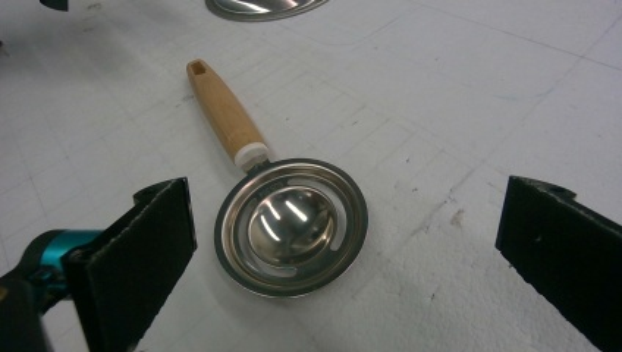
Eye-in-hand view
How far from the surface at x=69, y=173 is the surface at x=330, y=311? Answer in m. 0.187 m or so.
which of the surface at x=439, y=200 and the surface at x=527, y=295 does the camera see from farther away The surface at x=439, y=200 is the farther one.
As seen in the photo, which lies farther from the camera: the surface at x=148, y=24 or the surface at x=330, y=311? The surface at x=148, y=24, I'd say.
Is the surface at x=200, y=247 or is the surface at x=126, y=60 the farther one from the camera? The farther one is the surface at x=126, y=60.
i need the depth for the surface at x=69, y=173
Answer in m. Maybe 0.204 m.
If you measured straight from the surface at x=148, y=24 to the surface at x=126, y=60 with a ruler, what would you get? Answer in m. roughly 0.064 m
